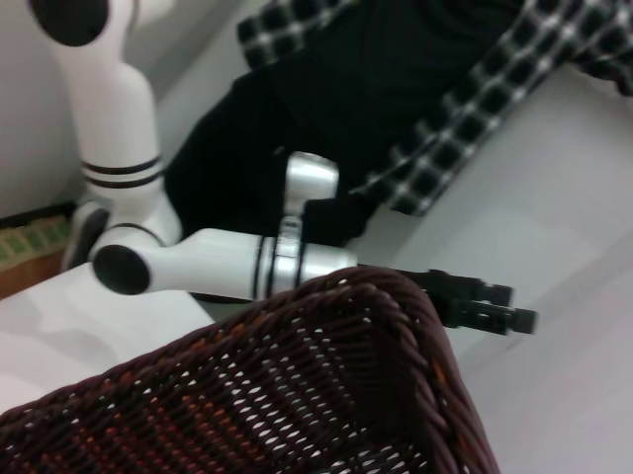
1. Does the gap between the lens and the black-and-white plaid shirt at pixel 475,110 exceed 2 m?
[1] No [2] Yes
[1] No
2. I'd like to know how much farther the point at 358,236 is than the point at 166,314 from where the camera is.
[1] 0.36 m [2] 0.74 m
[2] 0.74 m
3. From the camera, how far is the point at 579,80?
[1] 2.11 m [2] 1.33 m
[2] 1.33 m
